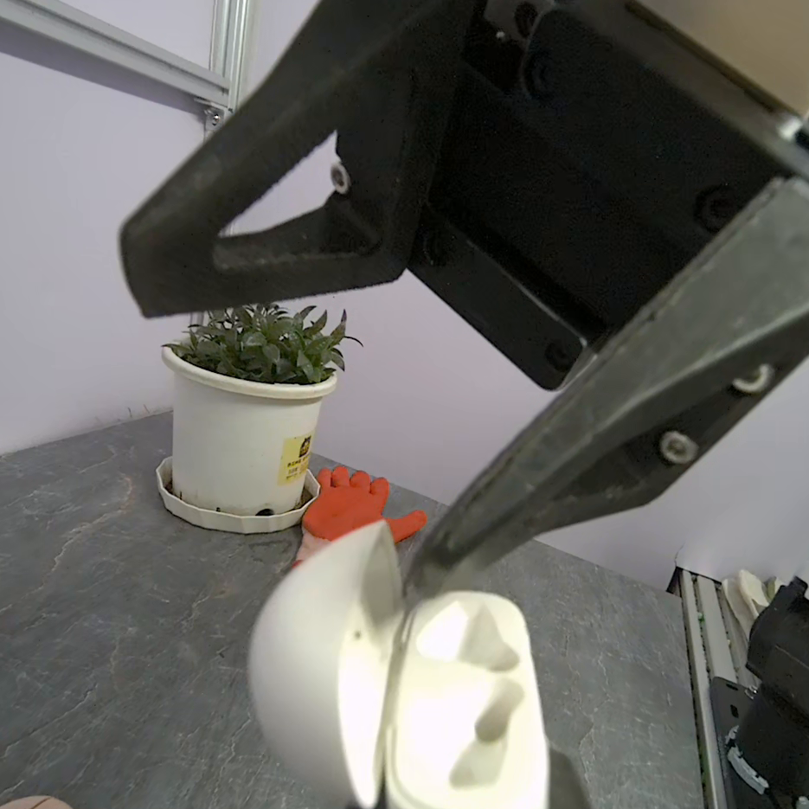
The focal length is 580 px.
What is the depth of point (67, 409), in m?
0.685
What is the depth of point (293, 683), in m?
0.073
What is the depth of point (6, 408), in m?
0.614
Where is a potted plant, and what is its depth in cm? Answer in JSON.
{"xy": [255, 362], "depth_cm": 53.9}
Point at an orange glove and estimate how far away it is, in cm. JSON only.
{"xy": [348, 506], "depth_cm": 63.7}
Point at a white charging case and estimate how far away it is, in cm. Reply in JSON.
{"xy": [452, 752], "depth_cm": 7.1}
